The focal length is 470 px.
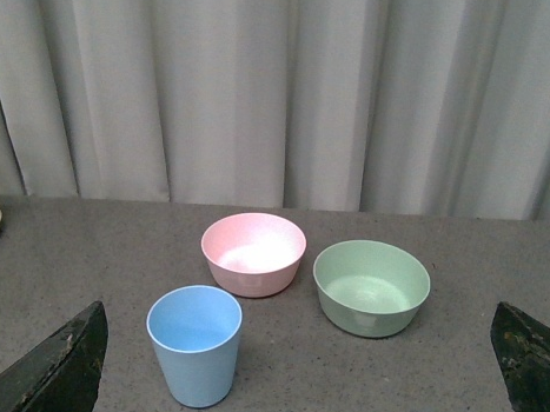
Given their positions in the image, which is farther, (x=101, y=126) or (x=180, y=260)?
(x=101, y=126)

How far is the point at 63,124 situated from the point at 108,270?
23.5 centimetres

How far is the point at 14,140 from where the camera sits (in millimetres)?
643

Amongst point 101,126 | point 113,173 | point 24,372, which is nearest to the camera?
point 24,372

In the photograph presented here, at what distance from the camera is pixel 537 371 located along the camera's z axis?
8.7cm

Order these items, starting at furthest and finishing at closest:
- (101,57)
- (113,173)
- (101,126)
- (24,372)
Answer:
(113,173) > (101,126) > (101,57) > (24,372)

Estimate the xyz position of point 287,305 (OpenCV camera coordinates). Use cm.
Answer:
(1.4, 10.9, 51.4)

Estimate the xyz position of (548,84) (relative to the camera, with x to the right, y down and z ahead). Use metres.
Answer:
(0.343, -0.153, 0.604)

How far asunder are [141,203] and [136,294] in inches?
8.26

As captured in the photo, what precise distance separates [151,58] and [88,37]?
3.12 inches

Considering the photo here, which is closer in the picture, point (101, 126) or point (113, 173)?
point (101, 126)

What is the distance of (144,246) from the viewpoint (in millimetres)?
601

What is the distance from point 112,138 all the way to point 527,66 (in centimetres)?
55.3

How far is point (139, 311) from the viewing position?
0.498m

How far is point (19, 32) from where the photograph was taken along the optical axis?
554 mm

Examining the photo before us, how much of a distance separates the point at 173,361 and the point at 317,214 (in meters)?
0.369

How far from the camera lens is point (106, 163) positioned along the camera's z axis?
2.185 ft

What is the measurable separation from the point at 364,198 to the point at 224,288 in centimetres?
29.2

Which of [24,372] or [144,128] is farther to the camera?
[144,128]

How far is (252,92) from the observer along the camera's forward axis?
0.605m

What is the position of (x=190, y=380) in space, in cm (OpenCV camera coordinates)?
(-6.8, 14.0, 37.1)

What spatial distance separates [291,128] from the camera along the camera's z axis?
669 mm

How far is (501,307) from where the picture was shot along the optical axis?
0.101 metres
